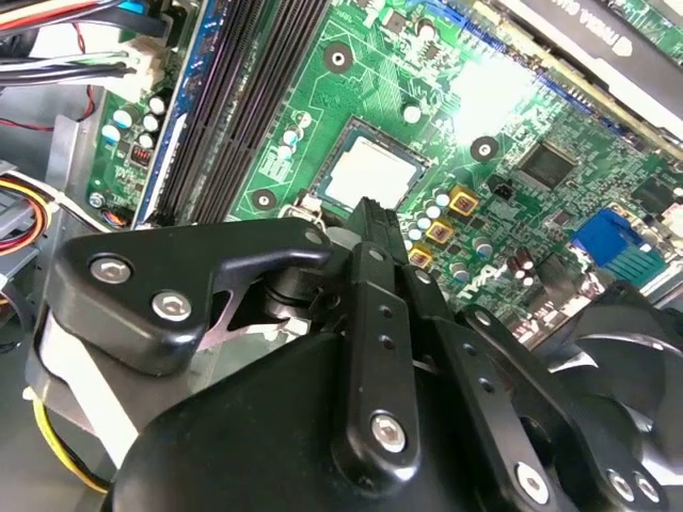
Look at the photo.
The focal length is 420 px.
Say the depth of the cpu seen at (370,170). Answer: 19.2 centimetres or so.
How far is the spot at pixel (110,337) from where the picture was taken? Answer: The camera is 6.8 centimetres from the spot at pixel (110,337).
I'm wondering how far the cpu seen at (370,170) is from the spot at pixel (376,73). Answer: Approximately 4.1 centimetres.
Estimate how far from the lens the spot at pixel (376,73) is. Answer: The camera is 17.4 centimetres from the spot at pixel (376,73).
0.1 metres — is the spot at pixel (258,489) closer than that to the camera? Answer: Yes.
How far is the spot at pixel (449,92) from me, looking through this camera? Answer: 17.6 centimetres from the camera.
